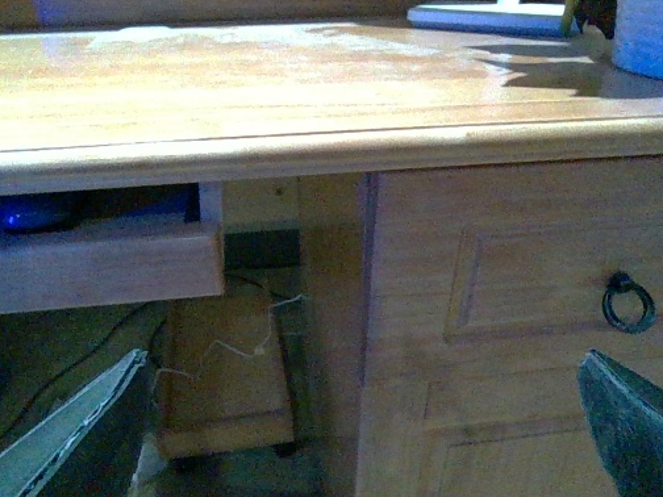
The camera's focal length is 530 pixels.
The mouse at 40,211 or the point at 212,59: which one is nearer the camera?
Answer:
The mouse at 40,211
Okay, the point at 653,475 versus the pull-out tray at 69,272: which one's closer to the camera?
Answer:
The point at 653,475
The point at 392,318 — depth? Answer in m.
Answer:
0.405 metres
farther from camera: the point at 540,47 or the point at 186,24?
Answer:
The point at 186,24
What's the camera's distance to the point at 589,141? Answer in m.
Answer:
0.339 metres
Compute the depth of the point at 395,409 in camera coordinates. Answer in m.
Answer:
0.463 metres
Straight-line distance, the pull-out tray at 69,272 to the mouse at 40,211? Answer in m.
Answer:
0.042 metres
what is distance between the point at 589,141 and the point at 212,59
Answer in m.
Answer:
0.363 metres
